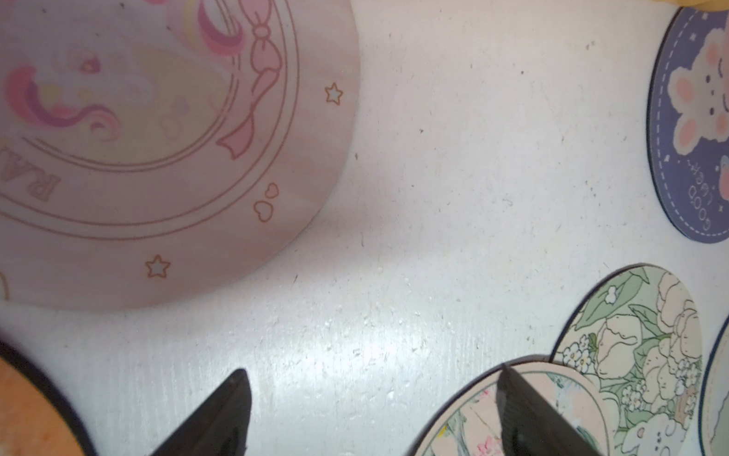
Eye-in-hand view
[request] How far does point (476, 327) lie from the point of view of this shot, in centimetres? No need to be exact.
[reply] 18 centimetres
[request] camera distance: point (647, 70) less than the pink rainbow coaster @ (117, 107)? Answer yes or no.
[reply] no
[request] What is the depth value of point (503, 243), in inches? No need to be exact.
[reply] 7 inches
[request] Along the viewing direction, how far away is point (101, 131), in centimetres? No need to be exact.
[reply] 11 centimetres
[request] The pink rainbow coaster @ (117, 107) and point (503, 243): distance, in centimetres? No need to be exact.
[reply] 18 centimetres
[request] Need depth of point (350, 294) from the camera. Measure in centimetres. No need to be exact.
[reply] 15 centimetres
